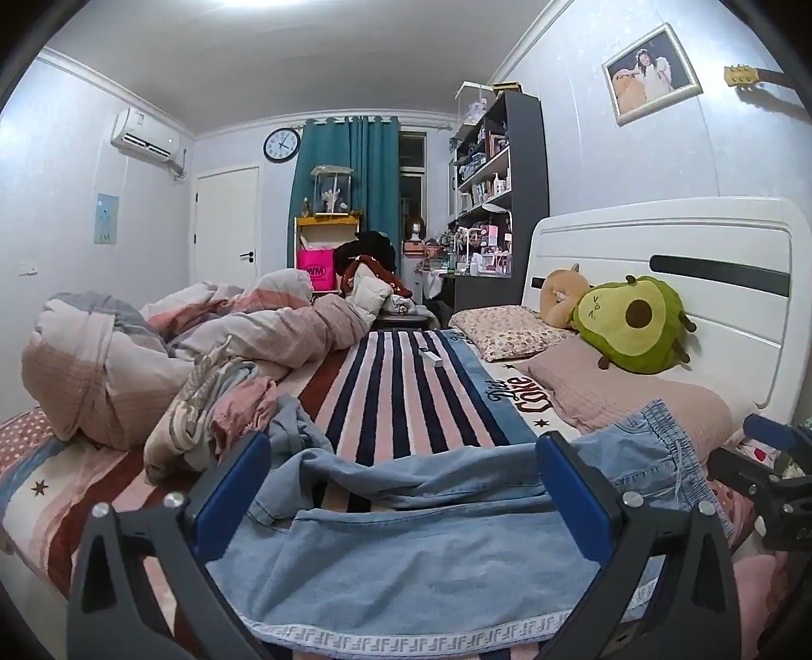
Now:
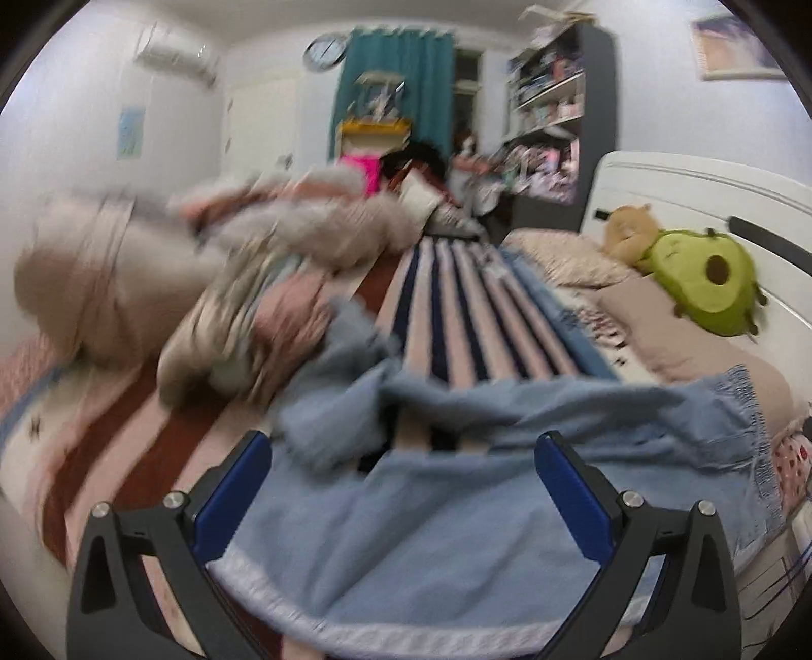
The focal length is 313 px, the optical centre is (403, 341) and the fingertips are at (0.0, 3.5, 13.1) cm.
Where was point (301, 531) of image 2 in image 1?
[250, 565]
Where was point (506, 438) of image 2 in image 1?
[408, 501]
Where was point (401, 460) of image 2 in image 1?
[312, 512]
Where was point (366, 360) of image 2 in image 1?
[297, 446]
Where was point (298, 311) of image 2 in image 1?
[245, 410]
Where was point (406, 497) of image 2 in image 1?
[317, 540]
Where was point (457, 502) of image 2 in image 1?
[362, 548]
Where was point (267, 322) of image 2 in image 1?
[222, 419]
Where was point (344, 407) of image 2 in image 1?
[276, 479]
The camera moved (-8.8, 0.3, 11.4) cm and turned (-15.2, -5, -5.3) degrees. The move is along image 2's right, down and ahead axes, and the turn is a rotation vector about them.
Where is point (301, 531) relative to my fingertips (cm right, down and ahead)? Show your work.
Match in image 1: (250, 565)
Lens distortion: too large to triangulate
Depth by eye ≈ 22.2 cm
Right of the camera ≈ -8.7 cm
Down from the camera ≈ 16.3 cm
Offset = (right, down, depth) − fingertips = (-8.7, 16.3, 22.2) − (0.0, 3.5, 13.1) = (-8.7, 12.8, 9.1) cm
Between the fingers? no
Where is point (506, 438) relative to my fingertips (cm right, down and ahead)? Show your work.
Match in image 1: (408, 501)
Lens distortion: too large to triangulate
Depth by eye ≈ 33.3 cm
Right of the camera ≈ 11.8 cm
Down from the camera ≈ 11.1 cm
Offset = (right, down, depth) − fingertips = (11.8, 11.1, 33.3) − (0.0, 3.5, 13.1) = (11.8, 7.6, 20.2) cm
Between the fingers? no
